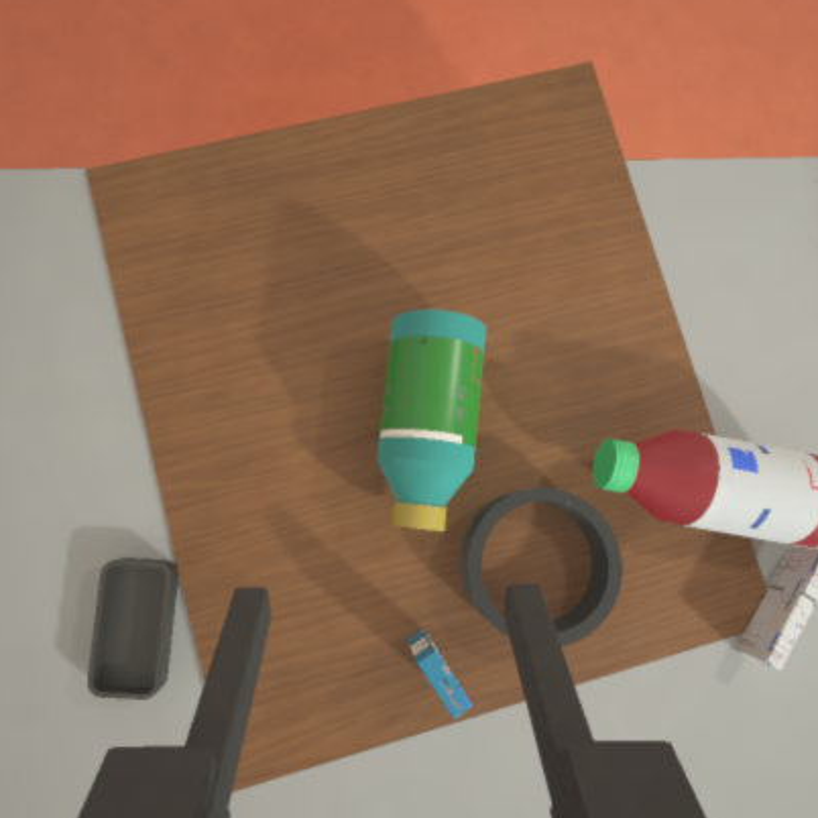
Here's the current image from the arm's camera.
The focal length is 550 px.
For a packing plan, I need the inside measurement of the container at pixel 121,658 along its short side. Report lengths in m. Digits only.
0.035

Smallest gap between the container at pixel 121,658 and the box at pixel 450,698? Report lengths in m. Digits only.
0.142

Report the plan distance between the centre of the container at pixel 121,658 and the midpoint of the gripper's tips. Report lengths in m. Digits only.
0.146

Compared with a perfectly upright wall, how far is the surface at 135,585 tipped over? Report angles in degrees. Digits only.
90

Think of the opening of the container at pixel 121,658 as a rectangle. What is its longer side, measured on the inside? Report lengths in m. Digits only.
0.071

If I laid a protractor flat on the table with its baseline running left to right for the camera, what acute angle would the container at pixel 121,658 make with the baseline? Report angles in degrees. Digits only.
87

